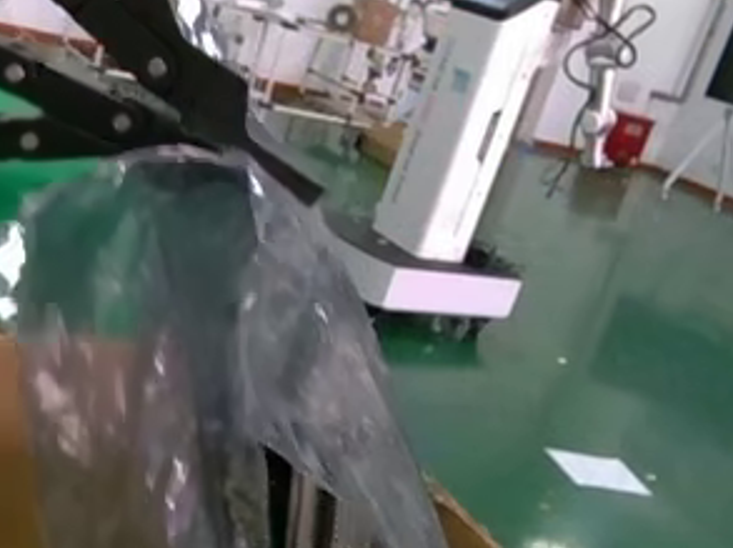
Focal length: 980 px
Seen from the camera, pixel (x=629, y=148) lies further off than pixel (x=536, y=289) by about 3.19 m.
Seen from the camera, pixel (x=579, y=291) lies further off than pixel (x=591, y=31) by about 1.36 m.
Seen from the camera, pixel (x=579, y=366) lies further off than pixel (x=446, y=429) by about 0.86 m.
The distance between the lens and pixel (x=369, y=266) is 3.24 m.
From pixel (x=579, y=366) to pixel (x=446, y=429) it is 1.02 m.
